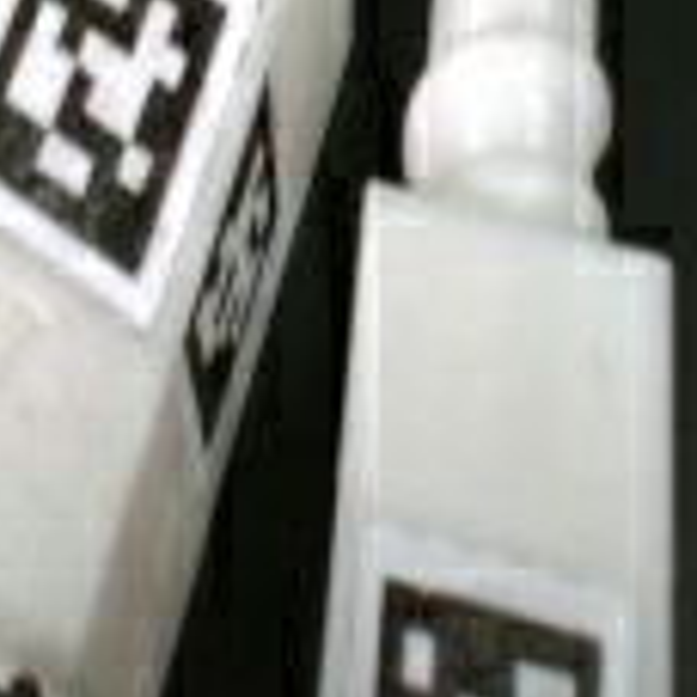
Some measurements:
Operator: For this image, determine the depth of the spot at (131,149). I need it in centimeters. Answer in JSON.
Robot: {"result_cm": 9.4}
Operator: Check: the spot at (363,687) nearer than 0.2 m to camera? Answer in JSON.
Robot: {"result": true}
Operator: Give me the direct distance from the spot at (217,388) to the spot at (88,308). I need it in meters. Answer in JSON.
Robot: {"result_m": 0.020}
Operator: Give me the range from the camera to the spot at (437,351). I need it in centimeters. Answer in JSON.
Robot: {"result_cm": 8.9}
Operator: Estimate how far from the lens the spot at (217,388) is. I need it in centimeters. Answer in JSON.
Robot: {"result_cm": 10.7}
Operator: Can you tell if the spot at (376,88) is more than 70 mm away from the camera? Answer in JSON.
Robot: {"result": true}
